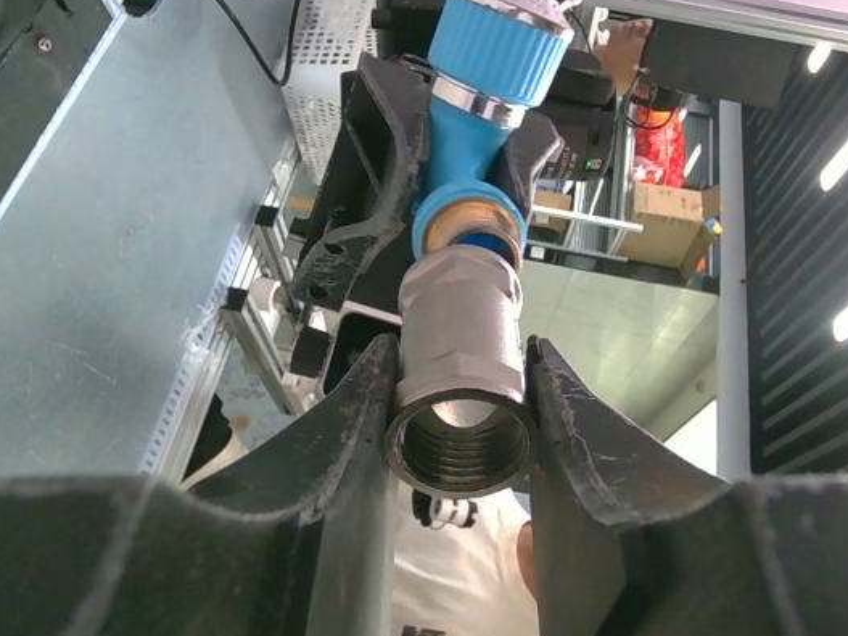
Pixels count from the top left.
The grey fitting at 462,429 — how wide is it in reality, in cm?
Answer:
Somewhere near 2.1cm.
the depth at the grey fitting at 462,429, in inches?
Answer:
4.8in.
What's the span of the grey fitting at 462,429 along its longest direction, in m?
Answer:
I'd say 0.048m.
